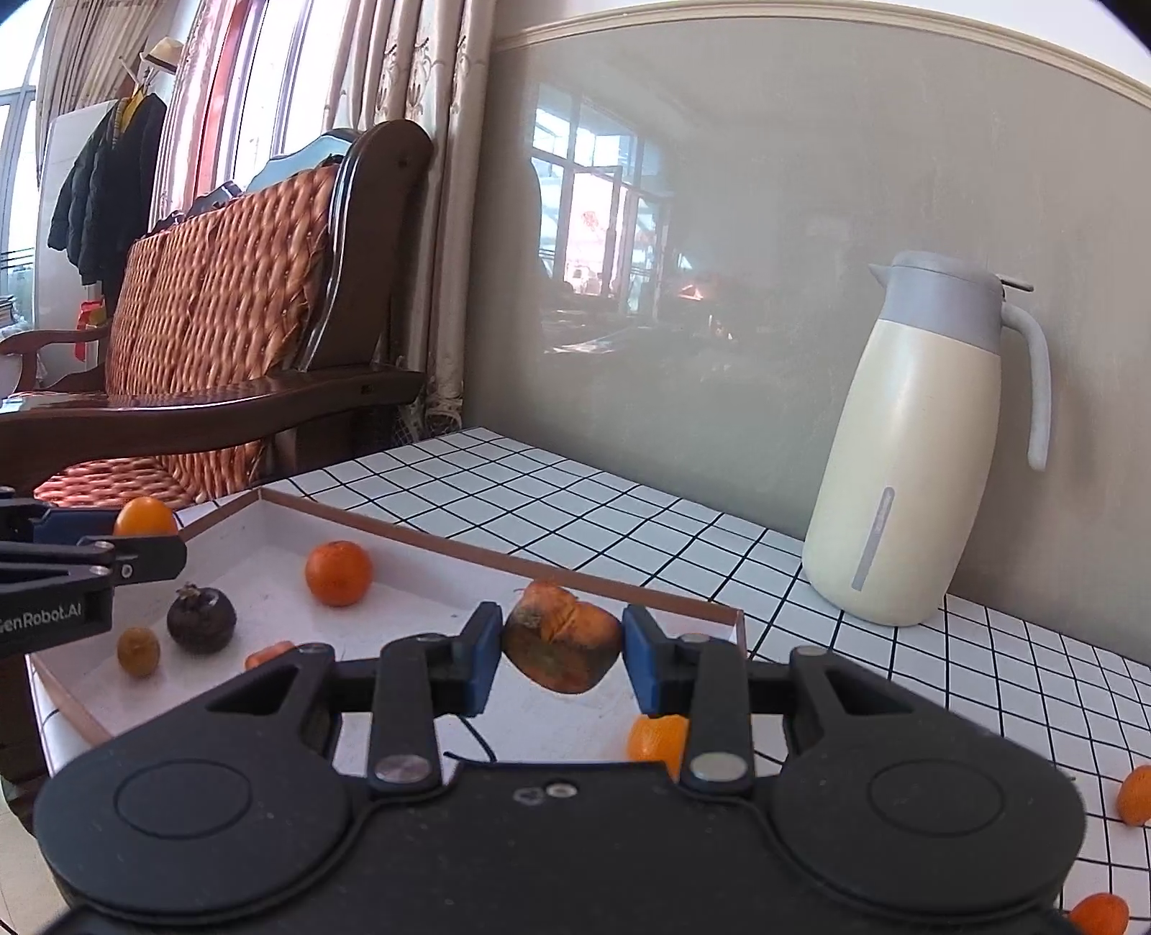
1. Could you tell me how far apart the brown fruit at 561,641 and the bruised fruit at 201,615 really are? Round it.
About 0.23 m.
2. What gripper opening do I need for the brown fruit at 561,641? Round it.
About 0.03 m across.
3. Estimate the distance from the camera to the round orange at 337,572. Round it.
Around 0.30 m.
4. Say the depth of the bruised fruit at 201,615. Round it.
Roughly 0.24 m.
